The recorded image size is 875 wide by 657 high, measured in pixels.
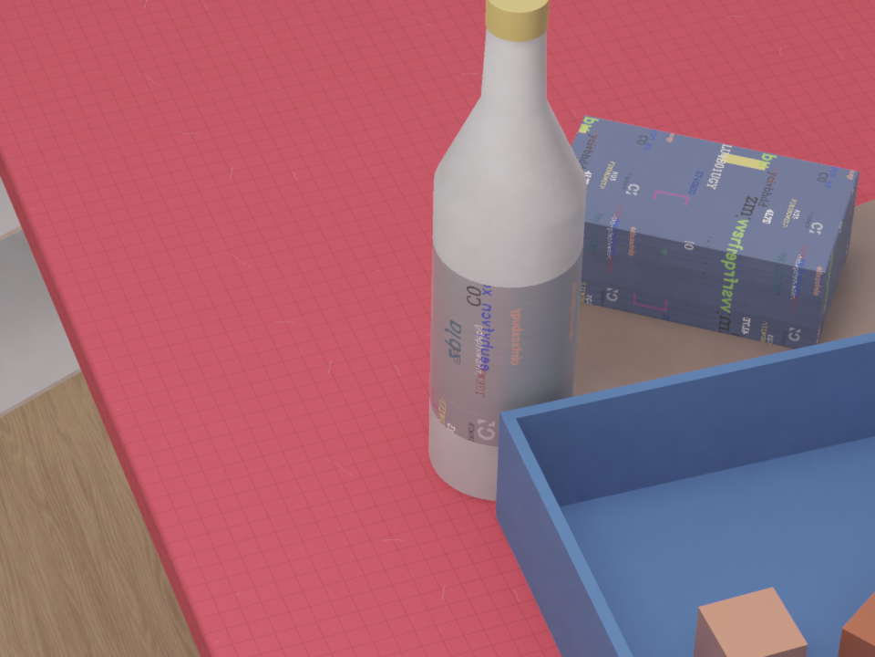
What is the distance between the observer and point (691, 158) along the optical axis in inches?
68.29

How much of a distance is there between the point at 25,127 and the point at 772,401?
513 millimetres

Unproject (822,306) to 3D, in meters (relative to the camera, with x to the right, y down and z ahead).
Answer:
(0.212, -0.012, 1.689)

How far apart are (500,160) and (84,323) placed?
0.339m

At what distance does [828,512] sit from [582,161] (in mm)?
258

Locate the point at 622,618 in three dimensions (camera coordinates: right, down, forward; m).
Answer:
(0.094, 0.147, 1.552)

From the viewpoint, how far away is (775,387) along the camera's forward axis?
1601 millimetres

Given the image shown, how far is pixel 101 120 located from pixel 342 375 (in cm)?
26.9

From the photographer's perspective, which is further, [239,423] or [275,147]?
[275,147]

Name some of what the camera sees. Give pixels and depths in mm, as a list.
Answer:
- bottle (503, 255): 1502 mm

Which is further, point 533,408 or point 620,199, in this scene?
point 620,199

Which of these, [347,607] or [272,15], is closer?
[347,607]

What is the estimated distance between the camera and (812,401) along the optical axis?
1618mm

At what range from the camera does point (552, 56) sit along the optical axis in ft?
6.259

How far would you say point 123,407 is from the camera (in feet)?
5.471

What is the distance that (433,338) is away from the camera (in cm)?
157.7

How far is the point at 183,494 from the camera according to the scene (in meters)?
1.619

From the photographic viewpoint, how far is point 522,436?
154.5 centimetres
